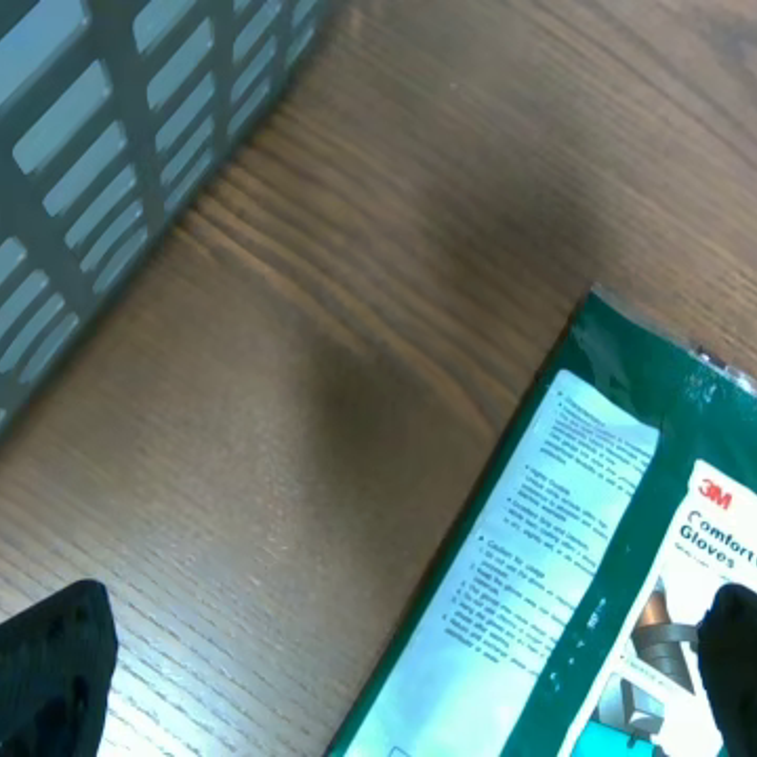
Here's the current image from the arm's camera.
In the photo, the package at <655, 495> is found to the right of the gripper.
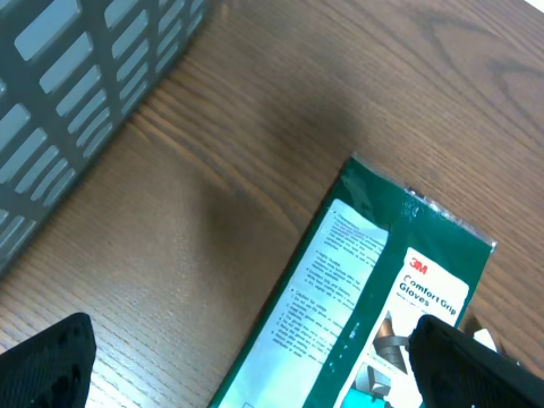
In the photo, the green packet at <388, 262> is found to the right of the gripper.
